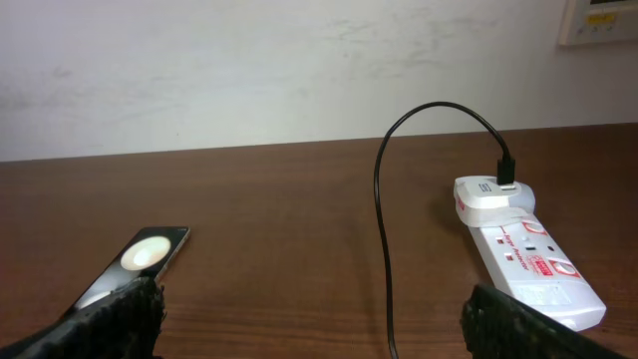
Query: On which side, left or right, of the fingers is the adapter seen at (490, 195)?
Result: right
Query: What about the power strip seen at (527, 264), within 0.1 m of the jaw tips?
Result: no
Query: How deep is the adapter seen at (490, 195) relative to the fingertips, in the gripper's pointing direction? No need to be exact.
Result: 0.21 m
